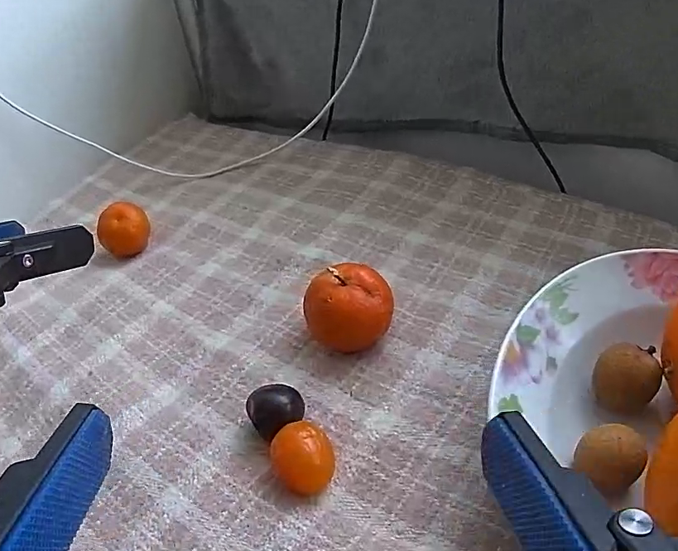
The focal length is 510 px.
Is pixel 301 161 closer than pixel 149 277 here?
No

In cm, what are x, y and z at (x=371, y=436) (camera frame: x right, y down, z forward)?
(1.4, 6.5, 20.1)

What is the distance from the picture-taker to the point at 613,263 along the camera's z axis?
0.21 m

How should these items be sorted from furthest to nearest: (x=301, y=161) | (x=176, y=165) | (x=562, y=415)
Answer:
(x=176, y=165)
(x=301, y=161)
(x=562, y=415)

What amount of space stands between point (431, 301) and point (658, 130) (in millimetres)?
199

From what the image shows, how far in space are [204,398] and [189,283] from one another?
0.288ft

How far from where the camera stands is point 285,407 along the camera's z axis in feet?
0.65

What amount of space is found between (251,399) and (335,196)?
0.567 feet

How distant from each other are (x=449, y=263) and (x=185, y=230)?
17.6cm

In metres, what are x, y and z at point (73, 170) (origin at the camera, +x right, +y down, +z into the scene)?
(-0.240, -0.097, 0.413)

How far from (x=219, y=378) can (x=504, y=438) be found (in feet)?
0.53

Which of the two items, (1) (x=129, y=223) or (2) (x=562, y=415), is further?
(1) (x=129, y=223)

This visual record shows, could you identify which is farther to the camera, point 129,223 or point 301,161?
point 301,161

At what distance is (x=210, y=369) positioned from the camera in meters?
0.24

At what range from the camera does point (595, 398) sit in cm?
18.7

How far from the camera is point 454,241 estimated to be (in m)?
0.29

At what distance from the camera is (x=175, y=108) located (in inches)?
19.31

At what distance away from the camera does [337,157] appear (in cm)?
37.8

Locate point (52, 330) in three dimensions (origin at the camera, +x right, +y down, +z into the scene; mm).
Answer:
(-172, 33, 273)

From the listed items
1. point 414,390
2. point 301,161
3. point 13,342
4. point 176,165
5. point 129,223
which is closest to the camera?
point 414,390

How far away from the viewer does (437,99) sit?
363mm

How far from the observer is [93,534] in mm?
173

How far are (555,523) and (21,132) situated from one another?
1.467 ft
